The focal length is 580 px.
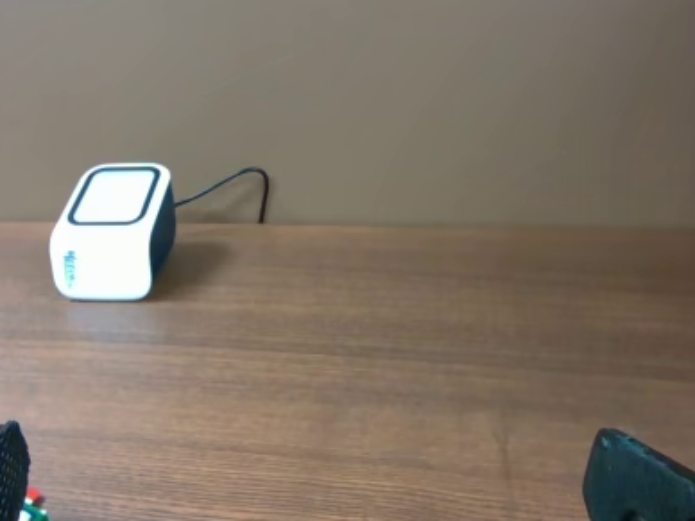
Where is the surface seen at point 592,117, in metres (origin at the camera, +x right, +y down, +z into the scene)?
(0.232, -0.137, 0.565)

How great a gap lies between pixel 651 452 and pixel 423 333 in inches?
14.44

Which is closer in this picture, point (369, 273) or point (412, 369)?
point (412, 369)

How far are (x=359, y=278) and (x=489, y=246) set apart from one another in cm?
14.2

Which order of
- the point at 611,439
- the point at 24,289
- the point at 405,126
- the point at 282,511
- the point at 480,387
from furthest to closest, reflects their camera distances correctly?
the point at 405,126 → the point at 24,289 → the point at 480,387 → the point at 282,511 → the point at 611,439

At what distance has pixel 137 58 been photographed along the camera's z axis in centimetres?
56.7

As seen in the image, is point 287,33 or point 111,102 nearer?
point 287,33

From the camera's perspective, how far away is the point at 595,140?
1.890 feet

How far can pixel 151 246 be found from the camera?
1.590 feet

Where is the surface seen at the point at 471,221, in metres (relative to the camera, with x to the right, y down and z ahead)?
(0.131, -0.042, 0.626)

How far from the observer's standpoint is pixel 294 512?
0.306m

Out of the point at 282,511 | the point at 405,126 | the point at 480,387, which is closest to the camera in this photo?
the point at 282,511

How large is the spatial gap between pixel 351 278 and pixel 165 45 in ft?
0.972

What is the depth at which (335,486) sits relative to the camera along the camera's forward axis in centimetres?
32.1

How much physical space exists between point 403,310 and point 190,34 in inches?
13.28

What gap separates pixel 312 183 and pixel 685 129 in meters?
0.362

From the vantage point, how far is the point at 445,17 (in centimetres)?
53.0

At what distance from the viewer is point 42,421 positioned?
1.192 ft

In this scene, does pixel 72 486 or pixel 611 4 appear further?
pixel 611 4

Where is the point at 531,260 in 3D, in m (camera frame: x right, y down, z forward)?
(0.169, 0.000, 0.552)

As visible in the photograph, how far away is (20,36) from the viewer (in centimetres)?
56.4

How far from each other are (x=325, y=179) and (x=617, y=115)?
0.289m

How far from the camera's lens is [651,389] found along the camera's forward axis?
394mm
